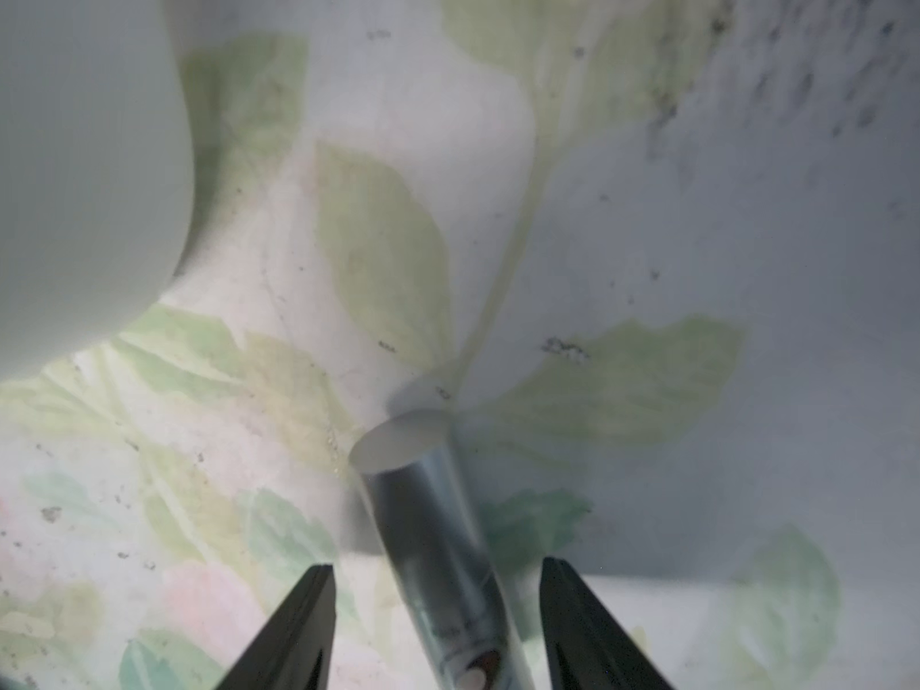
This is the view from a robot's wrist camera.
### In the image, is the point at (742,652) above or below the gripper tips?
Below

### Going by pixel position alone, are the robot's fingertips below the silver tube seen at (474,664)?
No

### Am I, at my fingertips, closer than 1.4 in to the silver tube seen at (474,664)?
Yes

